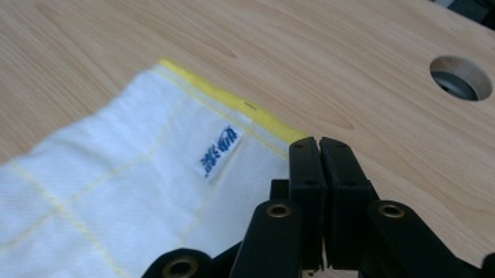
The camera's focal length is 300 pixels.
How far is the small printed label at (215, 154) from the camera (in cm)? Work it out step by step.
Physical size ~ 2.9 cm
Edges: (203, 171), (234, 129)
Size in the image = sqrt((234 - 203)**2 + (171 - 129)**2) = 52 px
Distance = focal length * physical size / size in the image = 300 * 2.9 / 52 = 16.7 cm
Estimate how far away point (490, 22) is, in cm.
77.8
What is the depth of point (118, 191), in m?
0.15
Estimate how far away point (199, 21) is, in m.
0.23
